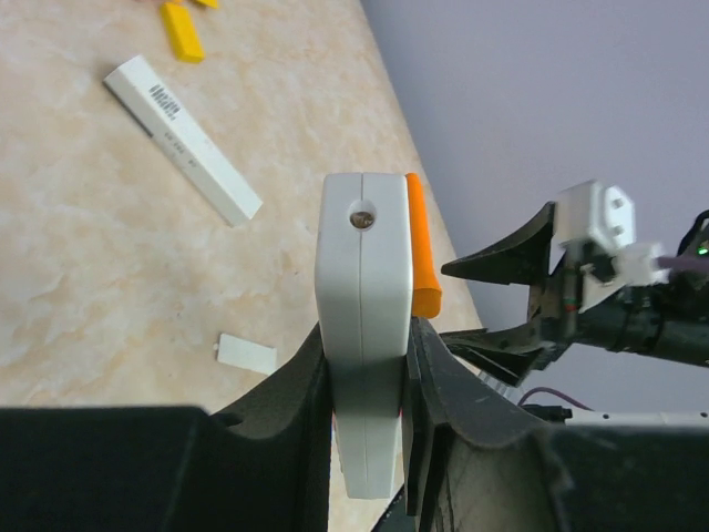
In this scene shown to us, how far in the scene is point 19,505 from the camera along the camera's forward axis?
0.030m

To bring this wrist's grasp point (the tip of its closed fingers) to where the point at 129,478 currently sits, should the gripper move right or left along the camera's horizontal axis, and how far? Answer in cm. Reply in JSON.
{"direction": "left", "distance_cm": 2.1}

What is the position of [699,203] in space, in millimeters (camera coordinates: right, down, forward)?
(514, -93, 684)

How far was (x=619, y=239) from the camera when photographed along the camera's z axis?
0.892 feet

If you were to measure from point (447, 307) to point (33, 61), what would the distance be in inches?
23.28

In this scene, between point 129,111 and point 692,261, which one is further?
point 129,111

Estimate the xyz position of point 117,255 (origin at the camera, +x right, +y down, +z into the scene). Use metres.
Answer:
(-0.166, -0.007, 0.342)

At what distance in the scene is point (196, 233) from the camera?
1.320ft

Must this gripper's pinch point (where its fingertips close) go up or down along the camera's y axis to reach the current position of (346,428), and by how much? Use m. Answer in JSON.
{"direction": "down", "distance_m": 0.025}

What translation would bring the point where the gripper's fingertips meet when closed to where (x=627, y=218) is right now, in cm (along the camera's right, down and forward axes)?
(15.8, -4.8, 13.1)

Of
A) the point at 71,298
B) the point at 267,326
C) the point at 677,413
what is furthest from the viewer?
the point at 677,413

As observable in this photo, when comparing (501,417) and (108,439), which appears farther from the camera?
(501,417)

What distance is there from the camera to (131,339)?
33.3 cm

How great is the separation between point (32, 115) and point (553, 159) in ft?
2.328

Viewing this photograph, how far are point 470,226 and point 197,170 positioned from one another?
0.582 metres

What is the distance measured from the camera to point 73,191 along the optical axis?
13.00 inches

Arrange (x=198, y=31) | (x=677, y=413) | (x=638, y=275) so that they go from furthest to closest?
(x=677, y=413), (x=198, y=31), (x=638, y=275)

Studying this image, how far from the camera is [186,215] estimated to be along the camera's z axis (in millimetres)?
399

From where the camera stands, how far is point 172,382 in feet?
1.140

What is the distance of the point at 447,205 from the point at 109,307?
66.5cm

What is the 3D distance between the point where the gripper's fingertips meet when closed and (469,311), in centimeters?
69.8

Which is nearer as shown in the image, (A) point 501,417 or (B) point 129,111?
(A) point 501,417

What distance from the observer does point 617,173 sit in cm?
73.1

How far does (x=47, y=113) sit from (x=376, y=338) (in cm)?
33.2

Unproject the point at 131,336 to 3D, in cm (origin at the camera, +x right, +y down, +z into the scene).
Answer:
(-15.3, 4.8, 33.3)

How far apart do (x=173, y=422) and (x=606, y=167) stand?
83.3cm

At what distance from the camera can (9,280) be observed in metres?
0.284
